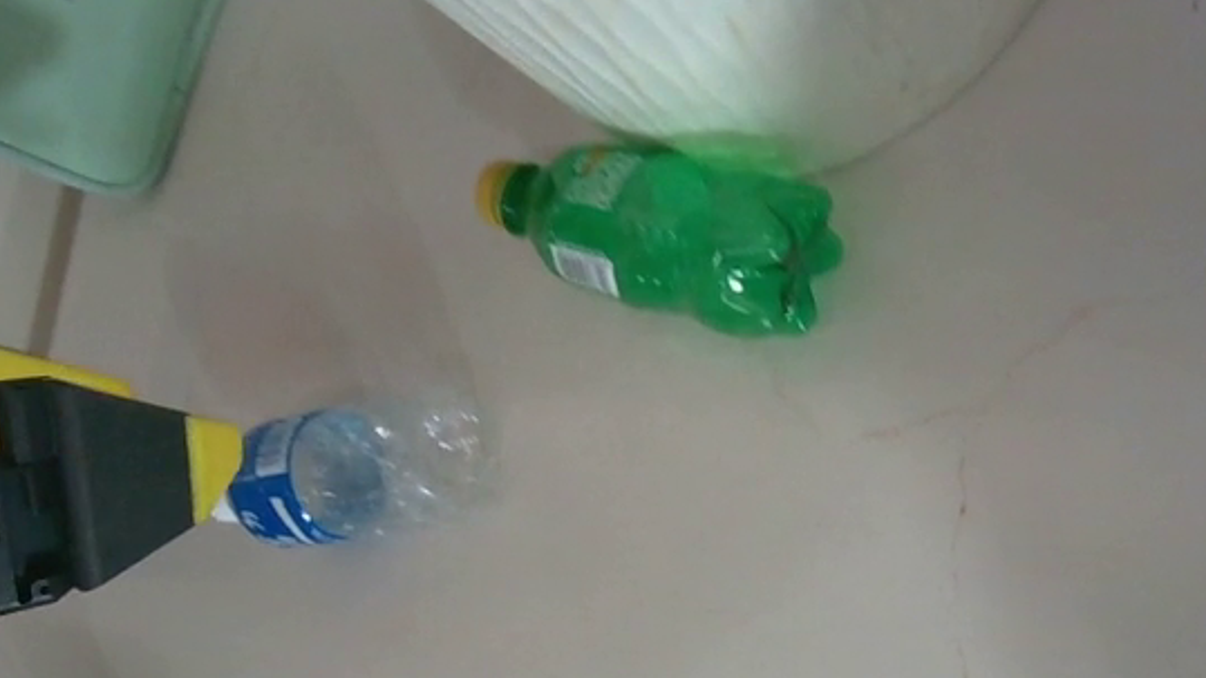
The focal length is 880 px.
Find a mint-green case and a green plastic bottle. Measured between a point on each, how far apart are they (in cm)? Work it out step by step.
Mint-green case: at (48, 48), depth ≈ 52.9 cm
Green plastic bottle: at (649, 227), depth ≈ 31.6 cm
Gap across the image ≈ 39.4 cm
Depth gap = 52.9 - 31.6 = 21.3 cm
Total distance = √(gap across the image² + depth gap²) = √(39.4² + 21.3²) = 44.8 cm
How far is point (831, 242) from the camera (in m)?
0.317
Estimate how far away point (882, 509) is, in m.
0.313
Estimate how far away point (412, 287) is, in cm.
45.9
